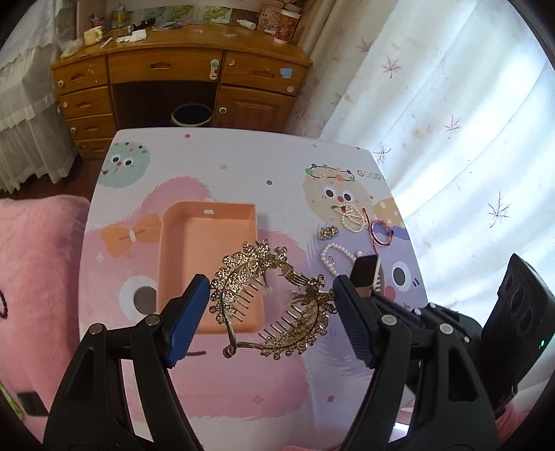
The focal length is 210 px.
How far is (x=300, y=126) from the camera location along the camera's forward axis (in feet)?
2.785

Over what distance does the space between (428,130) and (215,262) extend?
51.4 cm

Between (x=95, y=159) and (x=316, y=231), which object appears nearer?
(x=316, y=231)

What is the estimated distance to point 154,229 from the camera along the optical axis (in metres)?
0.296

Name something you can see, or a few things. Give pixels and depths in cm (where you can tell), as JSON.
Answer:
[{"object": "wooden desk", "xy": [180, 69], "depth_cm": 63.9}, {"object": "gold tiara comb", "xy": [267, 298]}, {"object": "cartoon table mat", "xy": [243, 163], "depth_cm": 40.7}, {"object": "orange tray", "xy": [208, 212], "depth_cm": 30.7}, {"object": "pink bed", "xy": [35, 278]}]

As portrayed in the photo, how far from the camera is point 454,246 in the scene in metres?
0.325

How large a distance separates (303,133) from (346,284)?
2.673 feet

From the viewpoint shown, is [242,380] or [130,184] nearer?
[242,380]

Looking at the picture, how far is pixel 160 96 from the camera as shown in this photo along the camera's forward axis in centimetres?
76.3

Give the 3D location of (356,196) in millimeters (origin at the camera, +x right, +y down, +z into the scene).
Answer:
(189, -47, 455)

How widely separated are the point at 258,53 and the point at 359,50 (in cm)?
38.7

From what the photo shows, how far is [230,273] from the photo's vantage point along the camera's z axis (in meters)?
0.122

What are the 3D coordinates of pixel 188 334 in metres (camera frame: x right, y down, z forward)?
(-0.038, 0.053, 0.080)

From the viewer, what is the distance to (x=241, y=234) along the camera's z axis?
331 millimetres

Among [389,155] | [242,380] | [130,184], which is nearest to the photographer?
[242,380]

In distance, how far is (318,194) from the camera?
0.423 metres

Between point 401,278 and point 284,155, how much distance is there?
1.219ft

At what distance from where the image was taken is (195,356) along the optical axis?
0.750 ft
